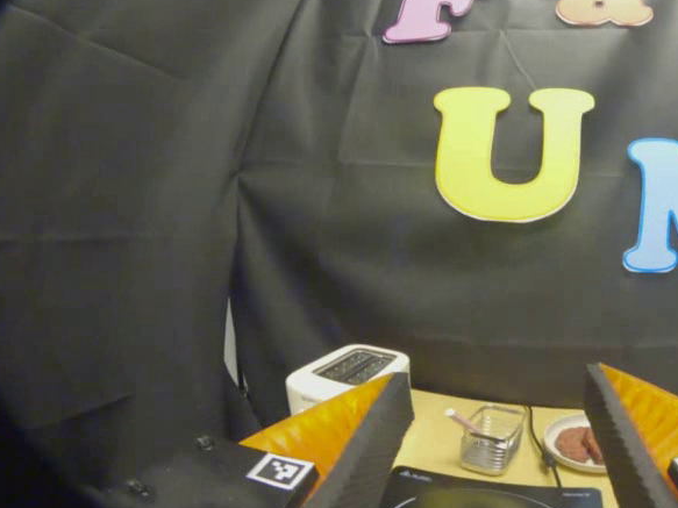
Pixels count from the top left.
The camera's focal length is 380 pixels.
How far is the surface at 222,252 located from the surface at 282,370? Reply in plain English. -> That's roughly 38.8 centimetres.
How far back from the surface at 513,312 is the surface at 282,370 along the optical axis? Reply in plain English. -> I'd say 29.6 centimetres.
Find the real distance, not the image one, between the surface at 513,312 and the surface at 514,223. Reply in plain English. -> Straight line: 21.8 centimetres.
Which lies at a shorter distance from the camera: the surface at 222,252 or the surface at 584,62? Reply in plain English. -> Should be the surface at 584,62.
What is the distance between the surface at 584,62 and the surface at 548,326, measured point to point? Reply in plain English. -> My estimate is 71.6 centimetres.
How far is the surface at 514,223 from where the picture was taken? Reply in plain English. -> Roughly 70.5 centimetres.
